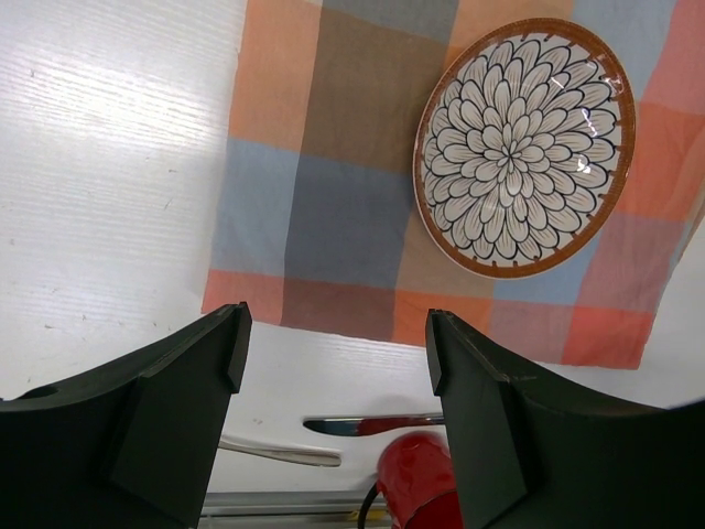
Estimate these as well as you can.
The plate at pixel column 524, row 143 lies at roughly 37 cm from the camera.
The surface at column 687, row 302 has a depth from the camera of 50 cm.
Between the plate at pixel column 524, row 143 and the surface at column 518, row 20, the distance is 10 cm.
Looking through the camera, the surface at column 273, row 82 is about 31 cm away.
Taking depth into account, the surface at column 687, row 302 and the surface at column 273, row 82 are 51 cm apart.
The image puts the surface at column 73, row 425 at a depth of 6 cm.
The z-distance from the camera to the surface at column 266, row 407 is 40 cm.
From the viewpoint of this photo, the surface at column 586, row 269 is 44 cm away.
